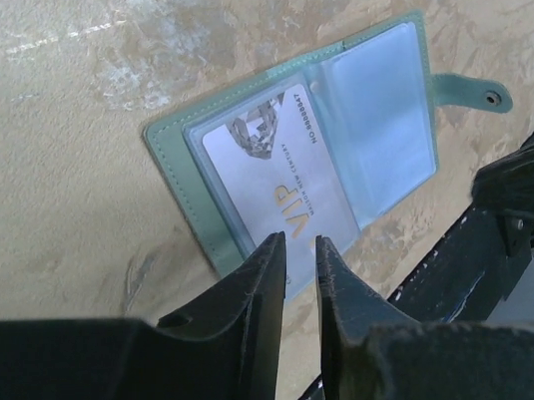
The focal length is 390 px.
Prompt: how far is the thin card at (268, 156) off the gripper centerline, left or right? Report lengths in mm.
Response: Left by 14 mm.

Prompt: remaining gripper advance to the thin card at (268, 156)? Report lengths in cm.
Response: About 3.9 cm.

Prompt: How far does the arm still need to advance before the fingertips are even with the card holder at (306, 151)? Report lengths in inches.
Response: About 2.0 in.

